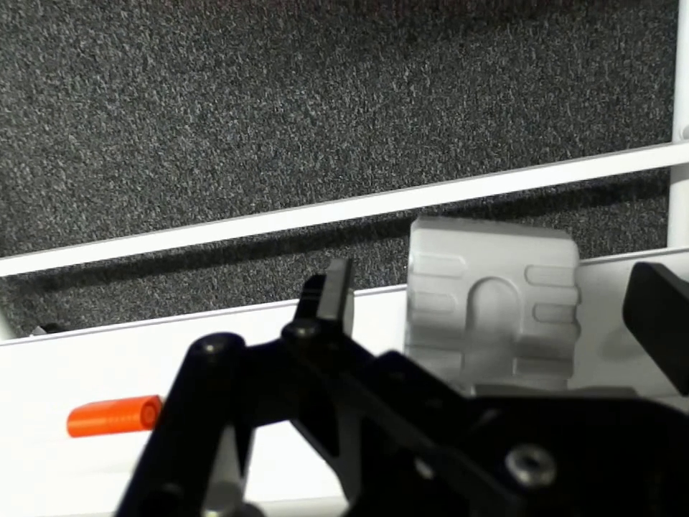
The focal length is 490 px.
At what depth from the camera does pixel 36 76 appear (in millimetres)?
913

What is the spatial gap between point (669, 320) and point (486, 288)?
0.177ft

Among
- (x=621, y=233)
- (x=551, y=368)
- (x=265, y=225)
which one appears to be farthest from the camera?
(x=621, y=233)

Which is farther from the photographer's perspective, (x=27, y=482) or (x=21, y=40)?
(x=21, y=40)

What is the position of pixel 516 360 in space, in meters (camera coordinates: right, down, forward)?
(0.053, 0.032, 0.148)

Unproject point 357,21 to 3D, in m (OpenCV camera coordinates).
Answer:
(0.022, -0.378, 0.784)

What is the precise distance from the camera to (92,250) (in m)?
0.79

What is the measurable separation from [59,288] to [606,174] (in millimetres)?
1062

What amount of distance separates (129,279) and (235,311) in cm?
88.7

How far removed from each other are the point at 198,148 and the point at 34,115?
308 mm

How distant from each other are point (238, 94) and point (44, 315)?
26.42 inches

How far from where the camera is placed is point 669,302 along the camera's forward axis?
0.14 meters

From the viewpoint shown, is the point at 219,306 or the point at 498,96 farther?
the point at 219,306

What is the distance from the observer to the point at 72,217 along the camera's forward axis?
39.85 inches

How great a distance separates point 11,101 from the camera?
36.99 inches

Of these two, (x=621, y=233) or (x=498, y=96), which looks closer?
(x=498, y=96)

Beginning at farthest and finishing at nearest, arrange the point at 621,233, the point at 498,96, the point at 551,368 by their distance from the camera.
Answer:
the point at 621,233
the point at 498,96
the point at 551,368

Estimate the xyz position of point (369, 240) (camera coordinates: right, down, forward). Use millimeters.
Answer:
(50, -33, 929)

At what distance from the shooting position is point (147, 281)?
1045 mm

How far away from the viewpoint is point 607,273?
20.4 centimetres

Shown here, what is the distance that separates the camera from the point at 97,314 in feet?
3.60

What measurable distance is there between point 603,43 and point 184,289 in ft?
2.90

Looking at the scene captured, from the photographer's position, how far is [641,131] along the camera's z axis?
30.32 inches
